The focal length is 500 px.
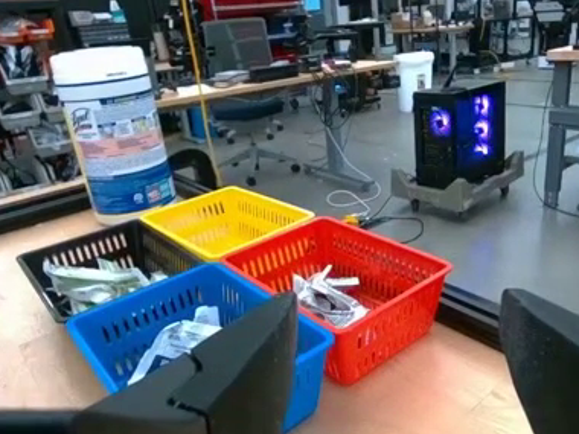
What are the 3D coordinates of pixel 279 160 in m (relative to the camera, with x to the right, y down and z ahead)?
(-0.071, -0.479, 4.268)

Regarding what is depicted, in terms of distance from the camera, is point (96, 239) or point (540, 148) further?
point (540, 148)

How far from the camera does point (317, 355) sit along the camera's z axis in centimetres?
27.7

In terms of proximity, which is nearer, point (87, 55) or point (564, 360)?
point (564, 360)

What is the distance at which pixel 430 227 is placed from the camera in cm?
267.7

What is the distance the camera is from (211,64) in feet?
14.16

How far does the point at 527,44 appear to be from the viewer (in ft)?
16.85

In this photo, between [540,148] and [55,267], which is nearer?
[55,267]

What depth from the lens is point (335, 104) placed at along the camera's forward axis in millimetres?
3366

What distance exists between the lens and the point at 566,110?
232.4 cm

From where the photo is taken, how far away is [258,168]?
422.5 cm

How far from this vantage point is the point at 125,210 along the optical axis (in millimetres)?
668

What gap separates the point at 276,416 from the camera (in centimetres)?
8.6

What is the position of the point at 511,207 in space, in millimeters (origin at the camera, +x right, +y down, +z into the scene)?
(1291, -53, 2732)

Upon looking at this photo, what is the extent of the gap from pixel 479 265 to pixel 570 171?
4.719 feet

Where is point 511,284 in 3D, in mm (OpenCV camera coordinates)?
(957, 290, 2020)

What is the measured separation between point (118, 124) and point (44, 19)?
6.724 feet

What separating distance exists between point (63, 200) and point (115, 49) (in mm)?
249

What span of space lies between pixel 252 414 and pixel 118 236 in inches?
18.65

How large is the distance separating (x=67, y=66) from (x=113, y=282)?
32.8cm

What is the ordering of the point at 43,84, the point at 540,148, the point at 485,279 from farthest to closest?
the point at 540,148 → the point at 43,84 → the point at 485,279

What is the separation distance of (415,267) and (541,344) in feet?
0.97

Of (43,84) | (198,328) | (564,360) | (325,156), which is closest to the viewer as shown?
(564,360)
